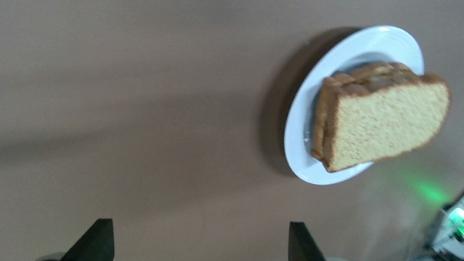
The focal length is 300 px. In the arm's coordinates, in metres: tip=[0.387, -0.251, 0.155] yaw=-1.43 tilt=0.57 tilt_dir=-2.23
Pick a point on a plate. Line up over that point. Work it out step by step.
Plate: at (388, 44)
Going straight down, the gripper lands at: (142, 119)
Error right in the picture ≈ 0.281 m
Error up in the picture ≈ 0.052 m
Picture right, in the arm's axes = (cos(yaw), sin(yaw)) = (cos(-1.43), sin(-1.43)) = (0.140, -0.990)
Picture up, in the arm's axes = (-sin(yaw), cos(yaw)) = (0.990, 0.140)
Move = error right * picture right + error up * picture up = 0.281 * (0.140, -0.990) + 0.052 * (0.990, 0.140) = (0.091, -0.271) m
Goal = tip + move = (0.387, -0.251) + (0.091, -0.271) = (0.478, -0.522) m
Length of the move = sqrt(0.091^2 + (-0.271)^2) = 0.286 m
Already lined up (within 0.02 m)? 0.286 >= 0.02, so no
